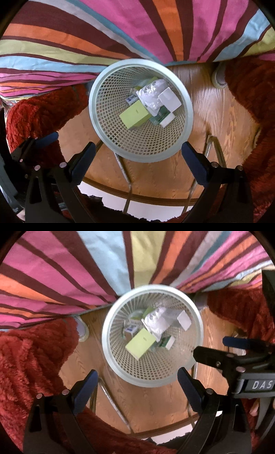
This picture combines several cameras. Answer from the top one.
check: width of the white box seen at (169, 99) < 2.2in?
Yep.

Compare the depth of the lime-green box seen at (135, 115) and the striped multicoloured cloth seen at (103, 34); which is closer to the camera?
The striped multicoloured cloth is closer.

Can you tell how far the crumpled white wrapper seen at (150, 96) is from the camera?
29.3cm, roughly.

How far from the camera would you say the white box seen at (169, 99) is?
Depth: 20.9cm.

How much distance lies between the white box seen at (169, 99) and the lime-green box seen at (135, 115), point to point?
roughly 13.6cm

